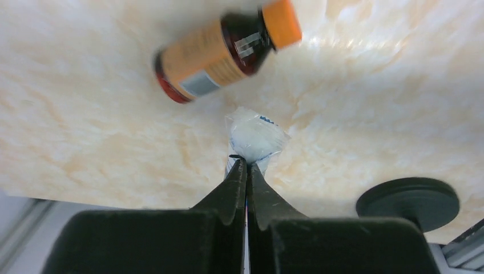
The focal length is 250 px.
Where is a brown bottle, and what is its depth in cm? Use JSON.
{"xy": [220, 54], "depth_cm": 15.3}
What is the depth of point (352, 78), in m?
0.20
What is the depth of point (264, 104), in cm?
22.8
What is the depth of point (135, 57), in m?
0.21
